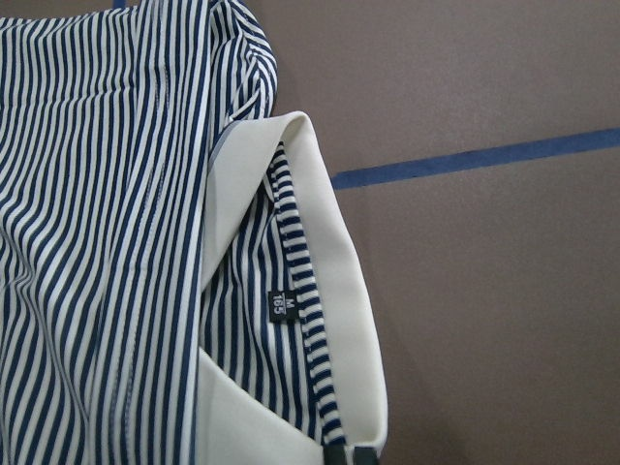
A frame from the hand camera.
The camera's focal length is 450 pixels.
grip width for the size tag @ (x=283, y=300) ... 0.5 inches
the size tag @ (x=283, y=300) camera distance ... 8.0 inches
